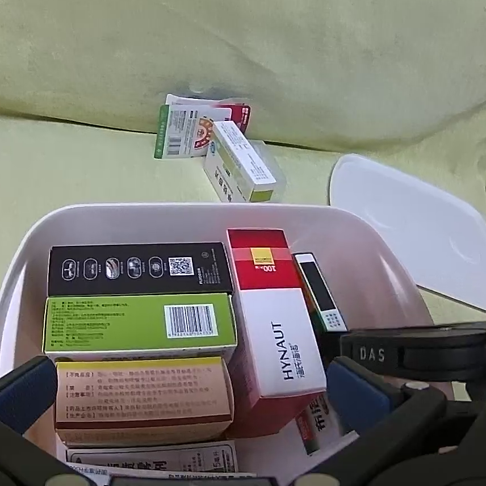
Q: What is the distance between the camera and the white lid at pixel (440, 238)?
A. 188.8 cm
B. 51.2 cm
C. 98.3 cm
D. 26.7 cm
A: B
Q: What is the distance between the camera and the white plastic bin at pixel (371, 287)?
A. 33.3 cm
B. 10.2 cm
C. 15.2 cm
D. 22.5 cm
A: A
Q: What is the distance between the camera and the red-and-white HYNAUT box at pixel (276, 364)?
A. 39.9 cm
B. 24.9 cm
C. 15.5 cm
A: B
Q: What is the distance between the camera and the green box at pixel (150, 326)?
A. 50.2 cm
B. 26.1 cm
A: B
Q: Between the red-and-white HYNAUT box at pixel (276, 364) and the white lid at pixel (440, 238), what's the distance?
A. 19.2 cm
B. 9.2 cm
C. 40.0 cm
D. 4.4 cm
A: C
